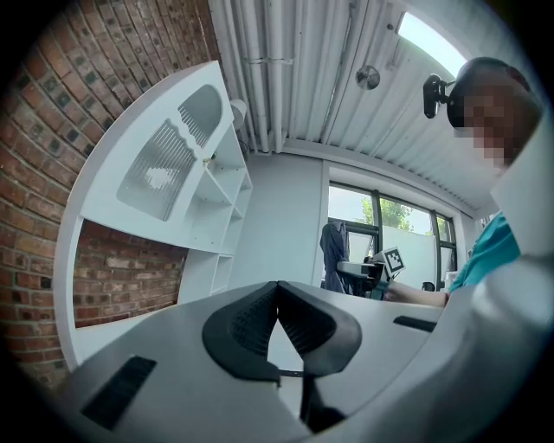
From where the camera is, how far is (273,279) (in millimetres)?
1249

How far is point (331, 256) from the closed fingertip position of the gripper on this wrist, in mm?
213

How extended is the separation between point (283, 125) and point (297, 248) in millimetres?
1595

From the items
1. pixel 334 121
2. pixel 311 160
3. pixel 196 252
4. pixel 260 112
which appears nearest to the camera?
pixel 196 252

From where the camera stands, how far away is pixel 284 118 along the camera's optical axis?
4.721ft

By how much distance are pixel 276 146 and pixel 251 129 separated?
34.5 cm

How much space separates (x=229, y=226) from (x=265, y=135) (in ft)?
3.375

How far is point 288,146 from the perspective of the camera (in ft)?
5.392

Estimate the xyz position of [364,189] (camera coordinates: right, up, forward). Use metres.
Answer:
(1.504, 0.502, 1.933)

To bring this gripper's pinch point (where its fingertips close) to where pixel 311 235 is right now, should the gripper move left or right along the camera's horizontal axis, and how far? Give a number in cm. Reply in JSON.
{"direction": "right", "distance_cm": 37.7}

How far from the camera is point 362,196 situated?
1.922 metres

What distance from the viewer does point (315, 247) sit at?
135.0cm

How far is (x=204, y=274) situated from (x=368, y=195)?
2460mm

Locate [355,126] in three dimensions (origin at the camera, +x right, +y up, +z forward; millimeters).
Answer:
(1005, 1177, 1295)

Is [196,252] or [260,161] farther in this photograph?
[260,161]

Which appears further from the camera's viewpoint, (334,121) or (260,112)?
(334,121)

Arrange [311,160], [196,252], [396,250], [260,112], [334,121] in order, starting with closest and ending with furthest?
1. [396,250]
2. [196,252]
3. [260,112]
4. [334,121]
5. [311,160]

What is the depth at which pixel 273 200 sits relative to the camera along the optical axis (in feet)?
4.949

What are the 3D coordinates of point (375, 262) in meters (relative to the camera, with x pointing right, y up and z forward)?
(0.230, -0.100, 0.252)

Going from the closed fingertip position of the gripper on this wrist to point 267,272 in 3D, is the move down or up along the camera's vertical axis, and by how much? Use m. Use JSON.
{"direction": "down", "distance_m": 0.490}

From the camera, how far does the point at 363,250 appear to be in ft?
5.627

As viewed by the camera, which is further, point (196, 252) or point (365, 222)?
point (365, 222)

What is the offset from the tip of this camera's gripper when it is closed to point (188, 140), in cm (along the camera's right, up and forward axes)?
(-28.7, 30.6, 22.3)

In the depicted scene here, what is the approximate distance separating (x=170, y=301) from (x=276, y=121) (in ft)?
5.712

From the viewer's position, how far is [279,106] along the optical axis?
94.5 centimetres

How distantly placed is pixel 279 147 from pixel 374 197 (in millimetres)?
1730

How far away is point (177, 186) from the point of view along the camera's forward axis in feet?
1.165
